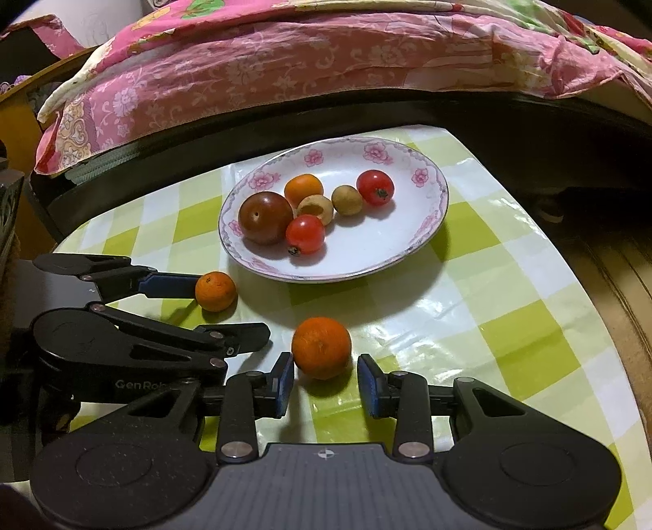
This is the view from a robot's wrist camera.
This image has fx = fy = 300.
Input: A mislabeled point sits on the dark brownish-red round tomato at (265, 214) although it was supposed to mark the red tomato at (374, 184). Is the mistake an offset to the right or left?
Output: Left
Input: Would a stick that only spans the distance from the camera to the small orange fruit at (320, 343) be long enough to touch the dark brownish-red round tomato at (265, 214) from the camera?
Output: No
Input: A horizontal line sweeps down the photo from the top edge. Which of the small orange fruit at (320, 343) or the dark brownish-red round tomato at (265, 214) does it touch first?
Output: The dark brownish-red round tomato
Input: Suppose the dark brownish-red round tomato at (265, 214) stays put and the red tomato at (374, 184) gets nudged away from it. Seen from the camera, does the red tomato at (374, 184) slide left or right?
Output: Right
